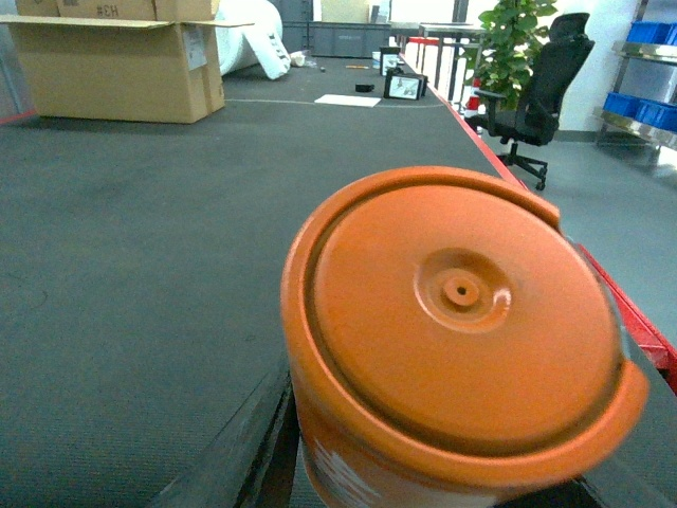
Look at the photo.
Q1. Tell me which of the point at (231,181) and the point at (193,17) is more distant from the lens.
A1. The point at (193,17) is further.

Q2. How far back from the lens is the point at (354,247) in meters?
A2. It's 0.063 m away.

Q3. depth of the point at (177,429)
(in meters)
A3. It's 0.338 m away.

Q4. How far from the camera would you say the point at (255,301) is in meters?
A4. Maybe 0.482 m.

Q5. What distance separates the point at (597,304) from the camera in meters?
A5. Looks like 0.062 m.

